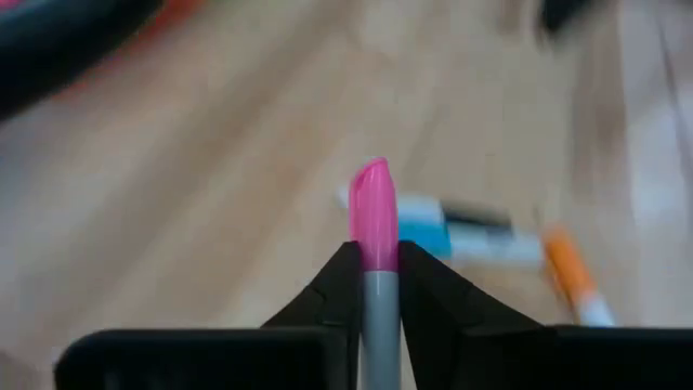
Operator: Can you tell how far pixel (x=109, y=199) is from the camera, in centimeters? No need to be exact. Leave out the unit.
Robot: 17
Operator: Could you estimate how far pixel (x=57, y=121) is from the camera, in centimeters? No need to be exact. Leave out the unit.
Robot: 19
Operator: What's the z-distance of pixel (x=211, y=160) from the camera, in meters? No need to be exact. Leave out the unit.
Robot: 0.19
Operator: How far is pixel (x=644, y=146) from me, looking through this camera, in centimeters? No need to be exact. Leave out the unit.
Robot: 24
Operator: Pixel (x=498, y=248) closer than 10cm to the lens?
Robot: no
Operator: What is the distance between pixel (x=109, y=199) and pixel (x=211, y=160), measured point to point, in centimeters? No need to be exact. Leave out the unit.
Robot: 5
